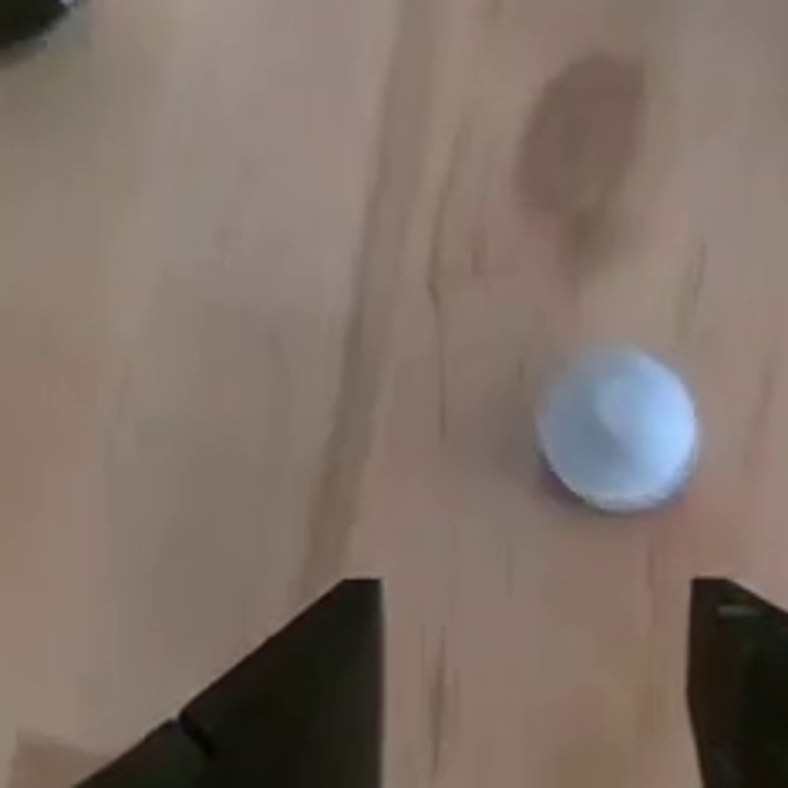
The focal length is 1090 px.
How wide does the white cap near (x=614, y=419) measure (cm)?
Looks like 1.8 cm.
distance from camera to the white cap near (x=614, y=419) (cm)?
It's roughly 11.5 cm from the lens.
